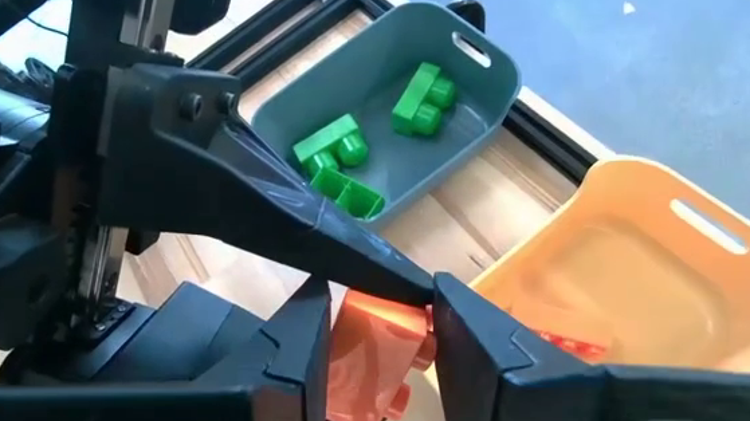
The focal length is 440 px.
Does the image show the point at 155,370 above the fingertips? No.
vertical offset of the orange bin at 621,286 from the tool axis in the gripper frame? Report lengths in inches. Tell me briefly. Shift 4.0in down.
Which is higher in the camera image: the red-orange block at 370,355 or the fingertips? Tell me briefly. In the camera image, the fingertips appear higher than the red-orange block at 370,355.
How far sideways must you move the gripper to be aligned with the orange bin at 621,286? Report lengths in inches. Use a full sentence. The side-to-side move that centers the gripper on the orange bin at 621,286 is 7.9in to the right.
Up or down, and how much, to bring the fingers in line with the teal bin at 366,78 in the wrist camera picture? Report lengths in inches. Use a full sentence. Aligning the fingers with the teal bin at 366,78, as seen in the wrist camera, takes a vertical move of 1.5in up.
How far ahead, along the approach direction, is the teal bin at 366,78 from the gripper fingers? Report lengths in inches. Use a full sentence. Looking down the gripper's axis, the fingertips are behind the teal bin at 366,78 by 13.6in.
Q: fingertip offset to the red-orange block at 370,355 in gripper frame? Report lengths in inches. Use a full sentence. In gripper coordinates, the offset from the fingertips to the red-orange block at 370,355 is 0.1in to the left, 0.3in down and 0.5in back.
